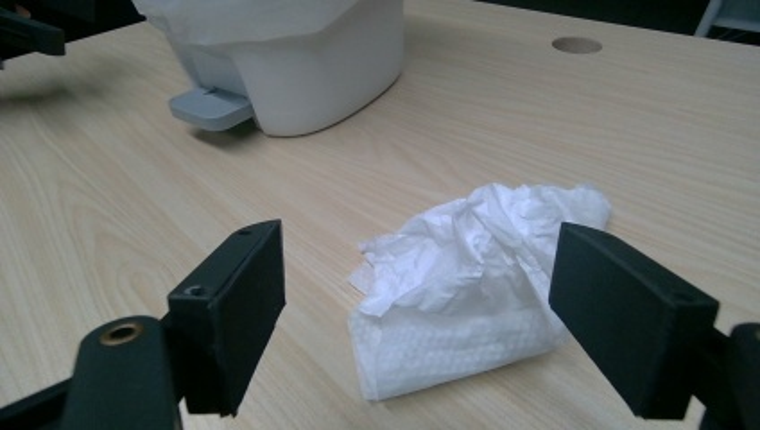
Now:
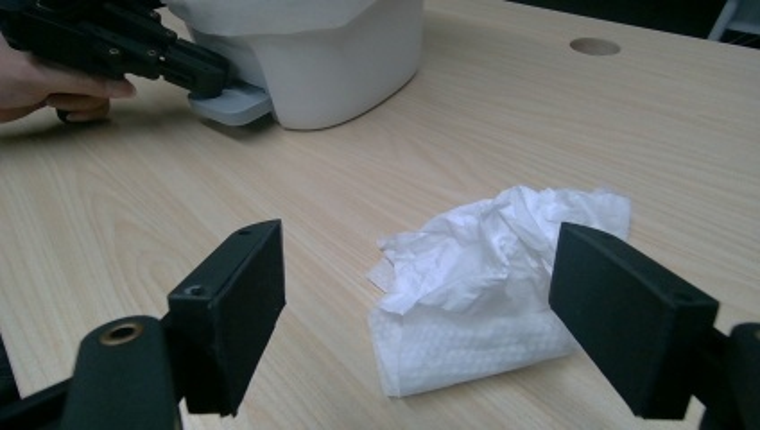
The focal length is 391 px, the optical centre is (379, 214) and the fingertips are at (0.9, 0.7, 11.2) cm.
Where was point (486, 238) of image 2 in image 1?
[460, 237]
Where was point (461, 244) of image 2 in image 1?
[439, 244]
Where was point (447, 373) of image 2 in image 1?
[425, 375]
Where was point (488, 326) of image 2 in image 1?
[466, 326]
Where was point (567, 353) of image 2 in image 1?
[547, 351]
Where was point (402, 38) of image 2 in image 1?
[382, 42]
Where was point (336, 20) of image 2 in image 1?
[312, 26]
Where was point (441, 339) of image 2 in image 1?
[419, 340]
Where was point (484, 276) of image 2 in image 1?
[459, 275]
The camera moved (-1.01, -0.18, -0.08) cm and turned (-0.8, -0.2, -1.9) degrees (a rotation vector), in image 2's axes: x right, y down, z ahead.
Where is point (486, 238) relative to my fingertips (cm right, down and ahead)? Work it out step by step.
Match in image 1: (460, 237)
Lens distortion: small
Corrected for the turn = (460, 237) rotated by (0.8, 0.2, 1.9) degrees = (461, 234)
Parallax in x = 461 − 486 = -25 px
Pixels from centre = 461 − 379 = 82 px
Depth = (focal length × move right − pixels from centre × move ahead) / parallax = (391 × (-1.01) − 82 × (-0.08)) / (-25) = (-394.91 − (-6.56)) / (-25) = -388.35 / (-25) = 15.5 cm
Right of the camera = (x − centre x) × depth / focal length = (486 − 379) × 15.5 / 391 = 4.2 cm
Down from the camera = (y − centre y) × depth / focal length = (238 − 214) × 15.5 / 391 = 1.0 cm
From the fingertips = (right, down, depth) − fingertips = (4.2, 1.0, 15.5) − (0.9, 0.7, 11.2) = (3.3, 0.3, 4.3) cm
Is that point where the fingertips would close? no
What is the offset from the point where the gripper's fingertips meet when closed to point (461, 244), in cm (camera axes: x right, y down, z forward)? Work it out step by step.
Match in image 1: (439, 244)
Lens distortion: small
Corrected for the turn = (439, 244) rotated by (0.8, 0.2, 1.9) degrees = (439, 241)
Parallax in x = 439 − 461 = -22 px
Pixels from centre = 439 − 379 = 60 px
Depth = (focal length × move right − pixels from centre × move ahead) / parallax = (391 × (-1.01) − 60 × (-0.08)) / (-22) = (-394.91 − (-4.8)) / (-22) = -390.11 / (-22) = 17.7 cm
Right of the camera = (x − centre x) × depth / focal length = (461 − 379) × 17.7 / 391 = 3.7 cm
Down from the camera = (y − centre y) × depth / focal length = (244 − 214) × 17.7 / 391 = 1.4 cm
From the fingertips = (right, down, depth) − fingertips = (3.7, 1.4, 17.7) − (0.9, 0.7, 11.2) = (2.8, 0.7, 6.5) cm
Is that point where the fingertips would close? no
